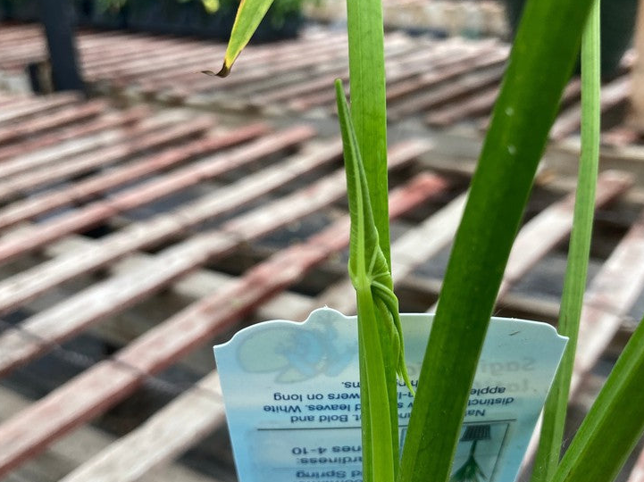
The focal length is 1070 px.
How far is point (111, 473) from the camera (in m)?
0.312
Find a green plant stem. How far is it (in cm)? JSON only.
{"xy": [573, 257], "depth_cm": 20.2}
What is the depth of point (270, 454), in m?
0.222
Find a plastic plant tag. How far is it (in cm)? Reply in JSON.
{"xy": [327, 444], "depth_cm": 22.2}
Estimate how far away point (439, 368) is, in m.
0.159
